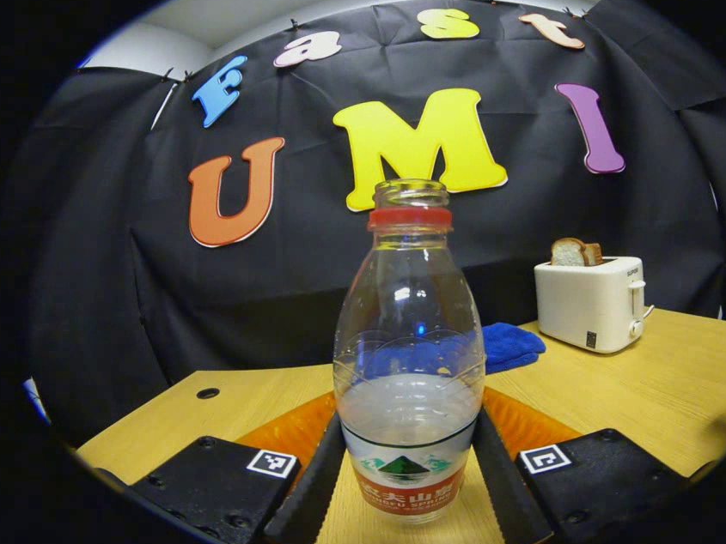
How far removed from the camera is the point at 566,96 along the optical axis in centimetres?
36.4

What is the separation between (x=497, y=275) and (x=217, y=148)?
2.538 ft

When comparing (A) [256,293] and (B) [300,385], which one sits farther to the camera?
(A) [256,293]

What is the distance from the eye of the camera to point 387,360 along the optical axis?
0.089 m

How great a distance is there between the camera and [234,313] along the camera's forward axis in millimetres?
555

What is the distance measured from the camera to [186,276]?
1.837ft

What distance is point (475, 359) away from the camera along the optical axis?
0.305ft

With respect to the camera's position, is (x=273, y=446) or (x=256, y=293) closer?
(x=273, y=446)

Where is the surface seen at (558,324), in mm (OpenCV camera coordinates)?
(336, 108, 378)

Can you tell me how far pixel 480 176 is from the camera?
47.4 centimetres

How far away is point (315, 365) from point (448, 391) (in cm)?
49.5

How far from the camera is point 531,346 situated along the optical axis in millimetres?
362

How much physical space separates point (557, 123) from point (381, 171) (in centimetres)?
42.3

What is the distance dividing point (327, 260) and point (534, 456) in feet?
1.608

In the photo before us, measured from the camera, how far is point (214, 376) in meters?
0.512

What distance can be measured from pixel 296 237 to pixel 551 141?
23.30 inches

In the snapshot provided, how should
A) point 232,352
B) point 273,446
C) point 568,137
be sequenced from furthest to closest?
point 232,352, point 568,137, point 273,446

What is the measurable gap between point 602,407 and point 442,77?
0.786m

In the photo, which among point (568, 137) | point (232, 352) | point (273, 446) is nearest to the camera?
point (273, 446)

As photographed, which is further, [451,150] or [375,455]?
[451,150]

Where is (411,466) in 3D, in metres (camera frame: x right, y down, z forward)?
(0.015, 0.090, 0.083)

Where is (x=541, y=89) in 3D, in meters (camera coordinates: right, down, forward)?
(0.389, -0.499, 0.393)

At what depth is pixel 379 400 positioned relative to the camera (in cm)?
8.8
